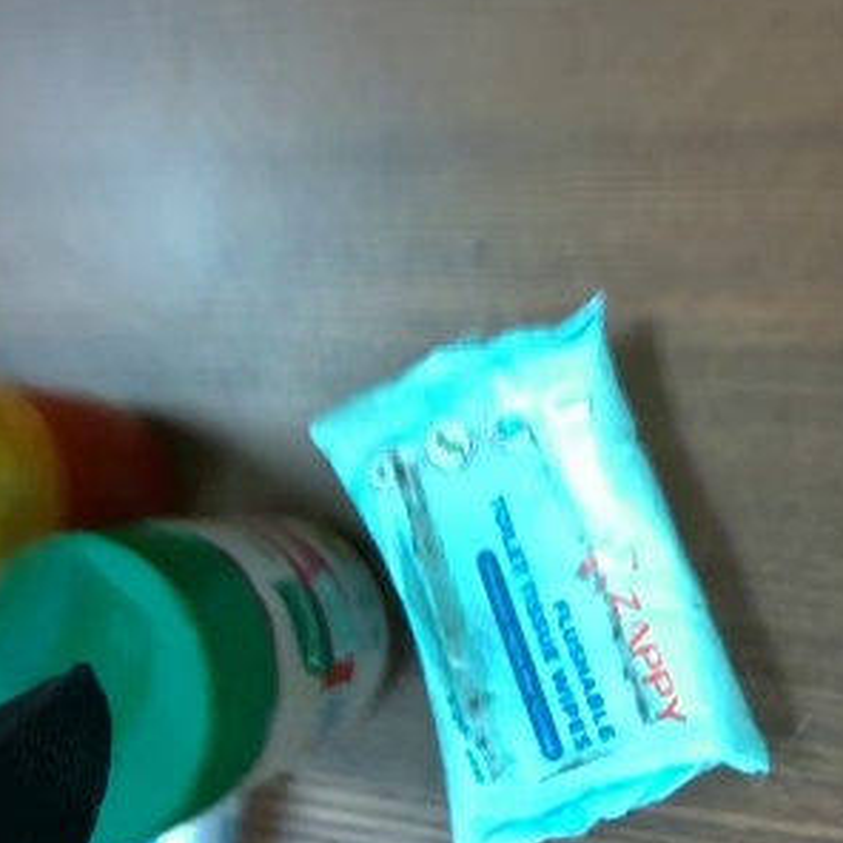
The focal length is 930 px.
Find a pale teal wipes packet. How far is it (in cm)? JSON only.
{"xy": [488, 459], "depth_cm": 22.4}
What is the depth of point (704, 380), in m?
0.241
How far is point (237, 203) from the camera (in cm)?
28.4
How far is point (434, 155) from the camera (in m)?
0.268
